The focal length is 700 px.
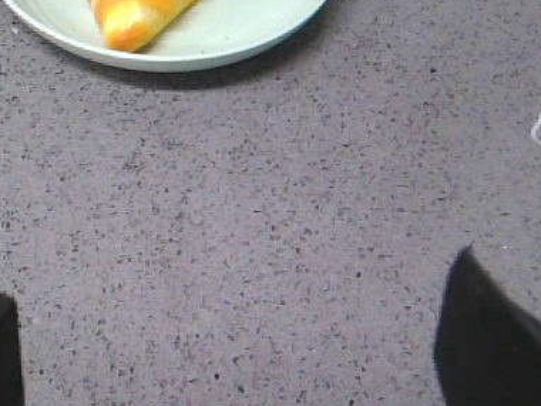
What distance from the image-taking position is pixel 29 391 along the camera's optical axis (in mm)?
263

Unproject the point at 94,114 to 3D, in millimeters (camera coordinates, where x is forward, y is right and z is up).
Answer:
(336, -86, 43)

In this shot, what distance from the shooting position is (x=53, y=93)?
1.117 ft

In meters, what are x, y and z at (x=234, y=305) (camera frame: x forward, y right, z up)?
(0.291, -0.015, -0.042)

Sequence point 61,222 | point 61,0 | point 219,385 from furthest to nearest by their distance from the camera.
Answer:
point 61,0, point 61,222, point 219,385

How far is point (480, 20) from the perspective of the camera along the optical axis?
401mm

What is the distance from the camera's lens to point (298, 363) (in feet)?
0.924

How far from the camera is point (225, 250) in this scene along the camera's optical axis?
0.999 ft

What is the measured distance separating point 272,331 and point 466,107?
0.160m

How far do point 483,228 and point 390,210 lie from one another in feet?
0.134

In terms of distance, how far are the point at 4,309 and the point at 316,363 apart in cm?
19.1

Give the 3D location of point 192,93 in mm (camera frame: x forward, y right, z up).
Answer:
(350, -39, 55)

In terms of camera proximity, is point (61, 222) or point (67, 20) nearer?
point (61, 222)

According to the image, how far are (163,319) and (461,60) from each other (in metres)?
0.215

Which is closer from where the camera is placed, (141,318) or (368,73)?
(141,318)

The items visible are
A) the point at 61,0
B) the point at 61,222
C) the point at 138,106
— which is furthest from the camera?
the point at 61,0

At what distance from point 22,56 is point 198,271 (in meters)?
0.154

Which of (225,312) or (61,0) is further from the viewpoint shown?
(61,0)

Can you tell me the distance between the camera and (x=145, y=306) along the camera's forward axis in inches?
11.27

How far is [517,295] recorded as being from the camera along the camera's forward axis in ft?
1.013

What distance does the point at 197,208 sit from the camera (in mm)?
314

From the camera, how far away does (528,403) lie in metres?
0.090

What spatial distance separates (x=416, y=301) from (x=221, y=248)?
8.4 cm
